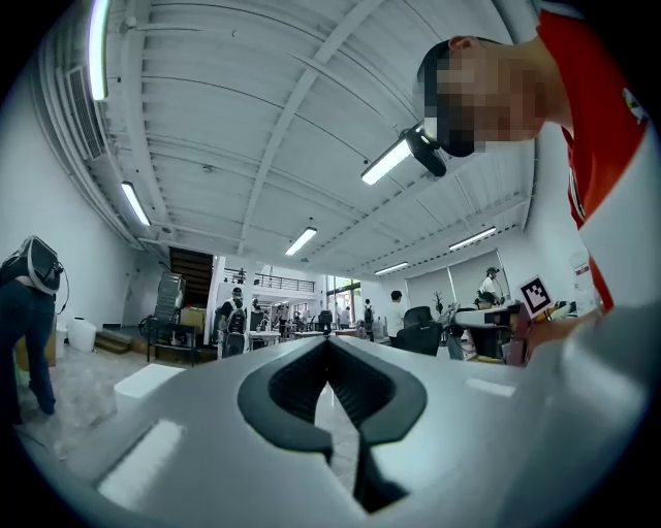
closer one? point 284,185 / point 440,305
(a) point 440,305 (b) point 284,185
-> (b)
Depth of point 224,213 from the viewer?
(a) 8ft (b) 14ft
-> (a)
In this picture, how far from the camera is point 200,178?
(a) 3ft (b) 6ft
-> (b)
